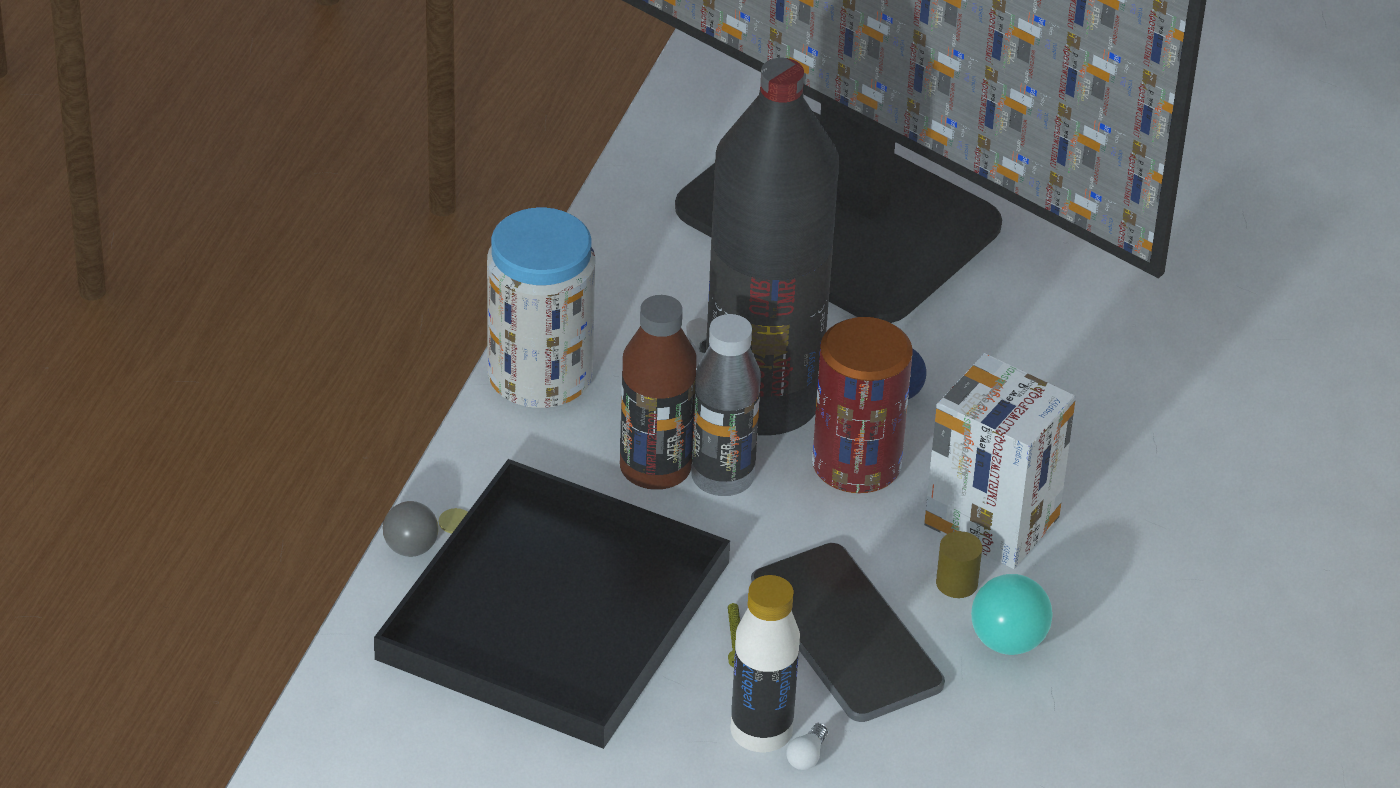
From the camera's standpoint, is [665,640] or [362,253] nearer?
[665,640]

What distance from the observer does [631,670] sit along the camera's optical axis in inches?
109.32

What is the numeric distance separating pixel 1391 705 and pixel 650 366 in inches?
22.52

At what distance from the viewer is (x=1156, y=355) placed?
119.47 inches

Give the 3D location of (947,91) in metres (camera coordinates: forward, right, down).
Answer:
(2.971, 0.185, -0.226)

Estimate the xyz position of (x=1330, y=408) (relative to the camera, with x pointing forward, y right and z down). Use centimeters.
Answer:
(299.9, 47.5, 1.1)

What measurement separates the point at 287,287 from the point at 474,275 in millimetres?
193

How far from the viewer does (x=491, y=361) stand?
296.0 centimetres

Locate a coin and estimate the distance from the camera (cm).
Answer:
(451, 519), 287.9 cm

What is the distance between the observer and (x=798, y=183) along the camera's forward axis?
279.6 centimetres

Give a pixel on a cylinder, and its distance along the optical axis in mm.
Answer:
(959, 564), 2818 mm

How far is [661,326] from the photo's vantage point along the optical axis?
2815 mm

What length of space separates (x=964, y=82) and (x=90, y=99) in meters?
1.60

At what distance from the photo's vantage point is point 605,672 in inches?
109.24

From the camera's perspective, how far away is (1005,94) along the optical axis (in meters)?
2.93

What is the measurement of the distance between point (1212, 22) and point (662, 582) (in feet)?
2.65

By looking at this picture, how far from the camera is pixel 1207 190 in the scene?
10.424 feet

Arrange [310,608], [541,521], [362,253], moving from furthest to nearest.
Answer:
[362,253], [310,608], [541,521]

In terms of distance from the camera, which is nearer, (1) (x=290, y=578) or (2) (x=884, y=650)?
(2) (x=884, y=650)
